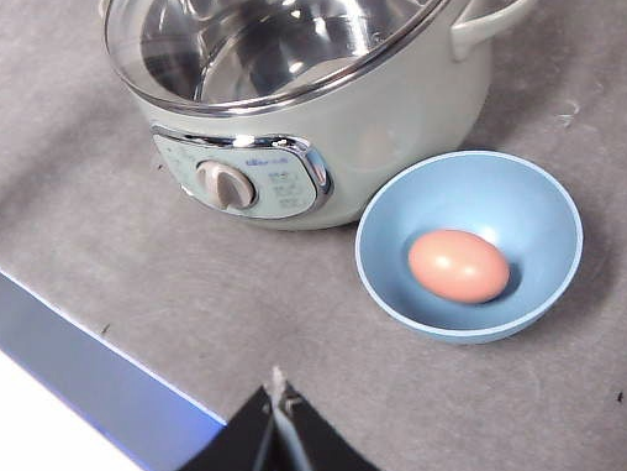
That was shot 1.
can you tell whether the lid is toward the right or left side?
left
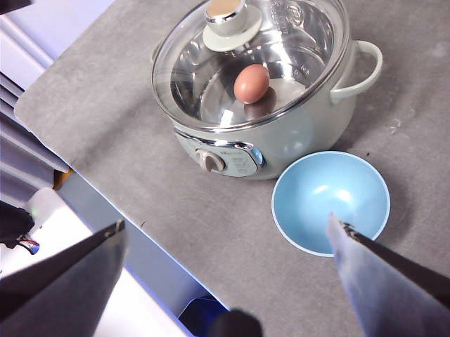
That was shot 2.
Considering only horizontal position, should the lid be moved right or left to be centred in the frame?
left
